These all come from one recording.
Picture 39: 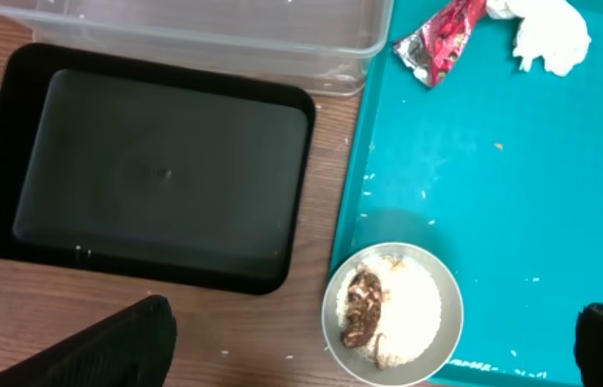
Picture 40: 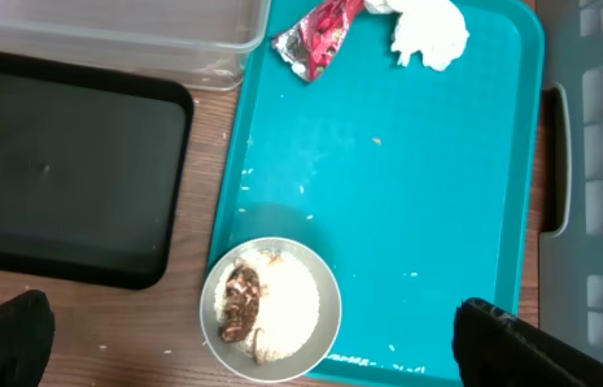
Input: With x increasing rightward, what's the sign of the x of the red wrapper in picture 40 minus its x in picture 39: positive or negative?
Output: Negative.
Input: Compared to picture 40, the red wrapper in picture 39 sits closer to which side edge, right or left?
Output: Right.
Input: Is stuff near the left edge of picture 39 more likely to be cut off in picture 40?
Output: Yes.
